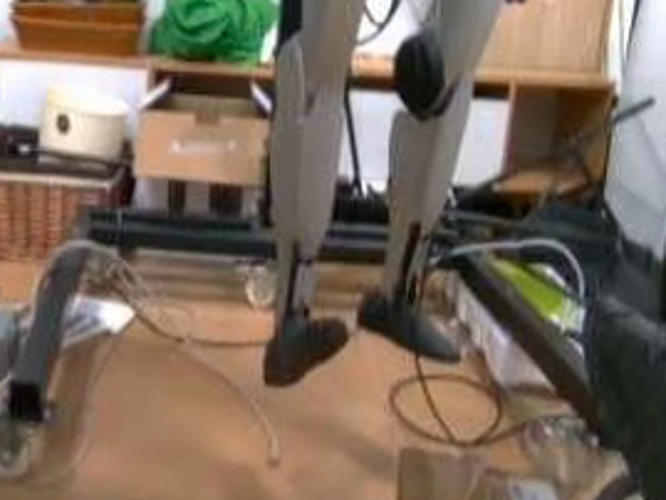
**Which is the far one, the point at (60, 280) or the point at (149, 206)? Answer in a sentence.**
Between the point at (60, 280) and the point at (149, 206), the greater distance from the camera belongs to the point at (149, 206).

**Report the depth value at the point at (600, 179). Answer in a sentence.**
The point at (600, 179) appears at a camera distance of 2.59 metres.

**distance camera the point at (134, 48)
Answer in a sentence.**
The distance between the lens and the point at (134, 48) is 2.31 metres.

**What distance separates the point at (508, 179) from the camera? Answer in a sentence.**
The point at (508, 179) is at a depth of 2.58 metres.

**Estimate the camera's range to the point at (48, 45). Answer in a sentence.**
The estimated depth of the point at (48, 45) from the camera is 2.26 metres.

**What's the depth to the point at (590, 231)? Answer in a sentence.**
The depth at the point at (590, 231) is 2.28 metres.

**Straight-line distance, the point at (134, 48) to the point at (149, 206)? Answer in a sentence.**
In the real scene, the point at (134, 48) and the point at (149, 206) are separated by 0.38 metres, point to point.

